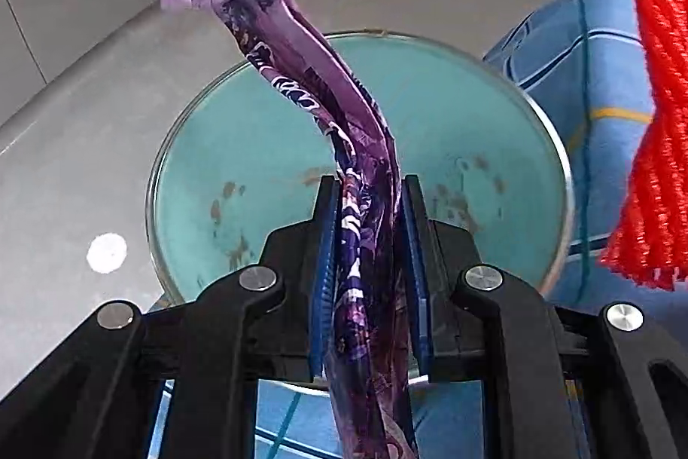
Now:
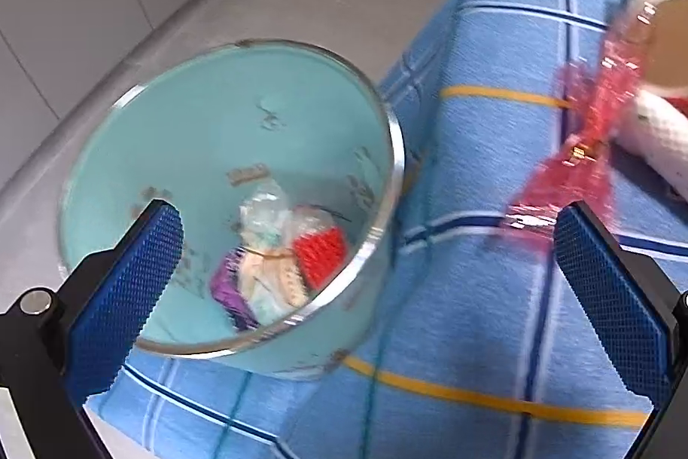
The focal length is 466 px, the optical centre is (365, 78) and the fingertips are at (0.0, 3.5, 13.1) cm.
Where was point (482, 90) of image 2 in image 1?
[632, 114]
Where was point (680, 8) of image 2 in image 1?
out of view
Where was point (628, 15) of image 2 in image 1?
out of view
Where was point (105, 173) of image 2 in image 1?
[190, 156]
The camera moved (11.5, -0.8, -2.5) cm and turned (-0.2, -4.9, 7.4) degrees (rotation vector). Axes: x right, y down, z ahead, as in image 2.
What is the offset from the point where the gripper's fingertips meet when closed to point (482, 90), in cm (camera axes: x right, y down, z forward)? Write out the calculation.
In image 1: (632, 114)
Lens distortion: too large to triangulate
Depth by eye ~ 25.4 cm
Right of the camera = (x - centre x) * depth / focal length = (482 - 365) * 25.4 / 466 = 6.4 cm
Down from the camera = (y - centre y) * depth / focal length = (90 - 78) * 25.4 / 466 = 0.7 cm
Offset = (right, down, depth) - fingertips = (6.4, 0.7, 25.4) - (0.0, 3.5, 13.1) = (6.4, -2.8, 12.3) cm
Would the fingertips close on that exact spot? no
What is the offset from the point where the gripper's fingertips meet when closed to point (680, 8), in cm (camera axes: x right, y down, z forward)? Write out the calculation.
In image 1: out of view, so can't triangulate
Depth by eye ~ 20.2 cm
Right of the camera ~ 16.5 cm
Down from the camera ~ -3.6 cm
Offset = (right, down, depth) - fingertips = (16.5, -3.6, 20.2) - (0.0, 3.5, 13.1) = (16.5, -7.1, 7.1) cm
Would the fingertips close on that exact spot? no
